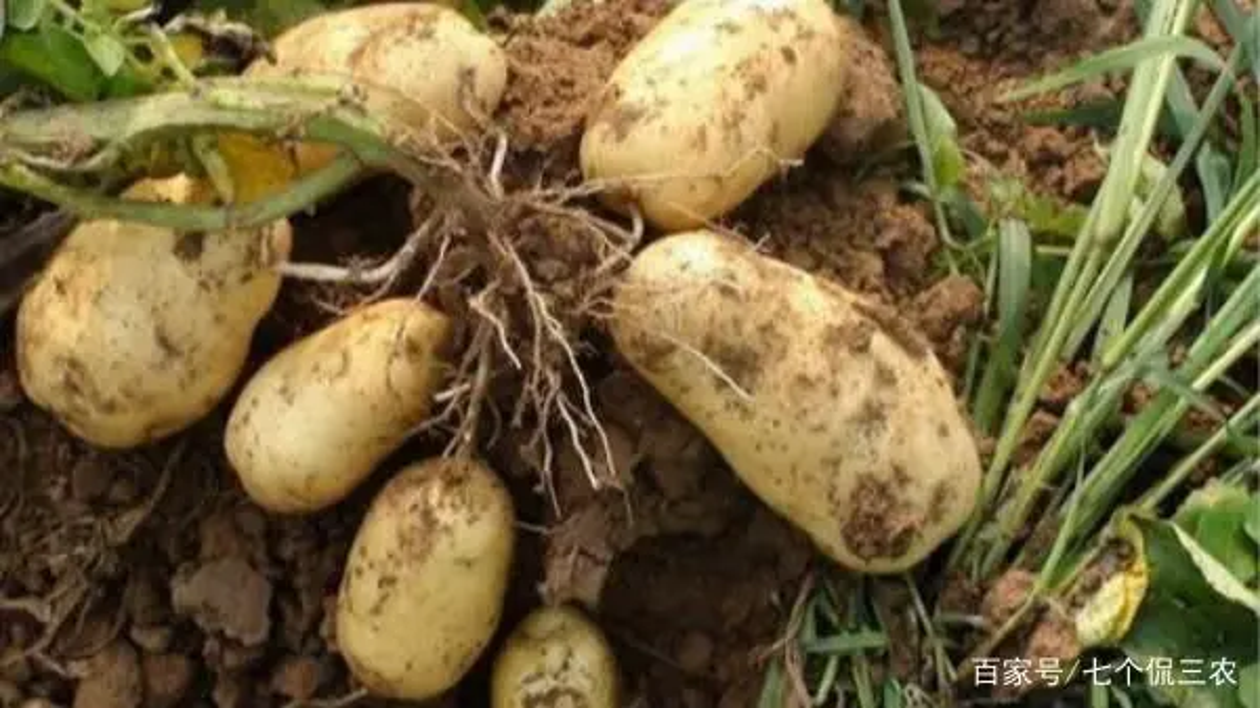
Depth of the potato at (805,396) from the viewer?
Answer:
The potato at (805,396) sits about 105.5 centimeters away.
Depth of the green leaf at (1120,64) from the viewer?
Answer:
The green leaf at (1120,64) sits about 109.9 centimeters away.
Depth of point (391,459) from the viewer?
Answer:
Point (391,459) sits about 111.4 centimeters away.
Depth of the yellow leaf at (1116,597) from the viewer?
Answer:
The yellow leaf at (1116,597) sits about 106.2 centimeters away.
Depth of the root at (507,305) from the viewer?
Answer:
The root at (507,305) sits about 107.1 centimeters away.
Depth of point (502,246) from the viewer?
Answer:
Point (502,246) sits about 106.1 centimeters away.
